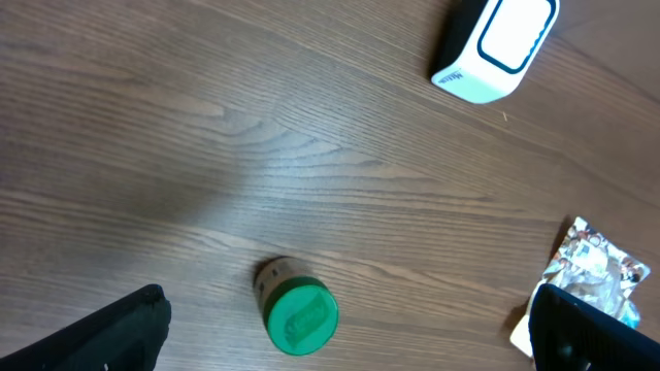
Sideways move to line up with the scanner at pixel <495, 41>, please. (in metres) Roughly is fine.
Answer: right by 0.17 m
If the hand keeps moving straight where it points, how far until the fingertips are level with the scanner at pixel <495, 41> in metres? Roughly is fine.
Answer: 0.32 m
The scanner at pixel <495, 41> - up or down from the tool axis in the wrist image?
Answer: up
